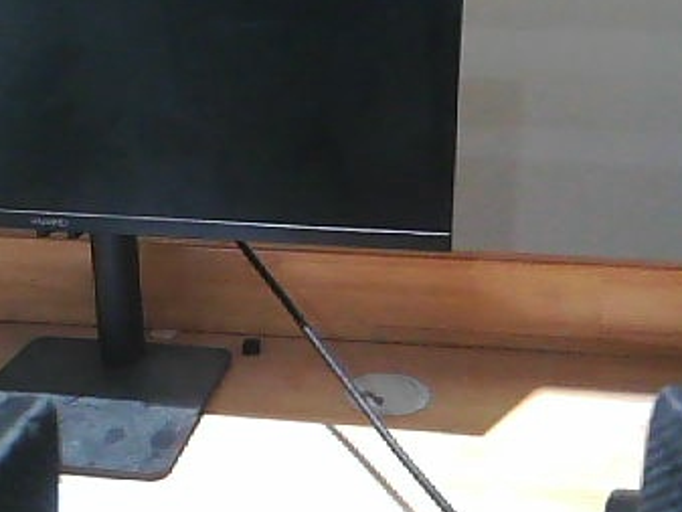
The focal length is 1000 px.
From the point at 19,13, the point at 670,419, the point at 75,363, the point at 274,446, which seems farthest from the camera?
the point at 75,363

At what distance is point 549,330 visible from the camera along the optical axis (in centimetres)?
83.6

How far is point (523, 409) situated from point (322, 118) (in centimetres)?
28.4

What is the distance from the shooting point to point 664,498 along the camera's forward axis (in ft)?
0.371

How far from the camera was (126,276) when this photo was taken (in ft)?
2.564

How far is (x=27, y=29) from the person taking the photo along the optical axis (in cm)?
62.9

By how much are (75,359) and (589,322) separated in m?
0.421

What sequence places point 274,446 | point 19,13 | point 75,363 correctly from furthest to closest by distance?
point 75,363 → point 274,446 → point 19,13

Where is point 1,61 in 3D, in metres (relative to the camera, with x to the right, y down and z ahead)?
(-0.216, -0.124, 0.638)

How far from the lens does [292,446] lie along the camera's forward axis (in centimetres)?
71.0

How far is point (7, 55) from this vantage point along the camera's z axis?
2.088 ft

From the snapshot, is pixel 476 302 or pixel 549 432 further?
pixel 476 302

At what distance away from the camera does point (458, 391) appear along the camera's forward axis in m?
0.778

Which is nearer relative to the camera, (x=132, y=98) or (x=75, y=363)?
(x=132, y=98)

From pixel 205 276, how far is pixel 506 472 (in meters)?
0.313

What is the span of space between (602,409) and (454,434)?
0.119 metres

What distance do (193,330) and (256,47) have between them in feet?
1.095

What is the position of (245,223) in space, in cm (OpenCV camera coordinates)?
(-6.1, -2.1, 64.9)

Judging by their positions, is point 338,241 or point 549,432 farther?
point 549,432

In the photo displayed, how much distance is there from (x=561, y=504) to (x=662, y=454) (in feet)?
1.829

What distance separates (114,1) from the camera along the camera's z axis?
615 mm

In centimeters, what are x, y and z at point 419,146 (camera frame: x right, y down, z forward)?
(4.9, -6.8, 61.6)

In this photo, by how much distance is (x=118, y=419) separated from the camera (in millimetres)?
726
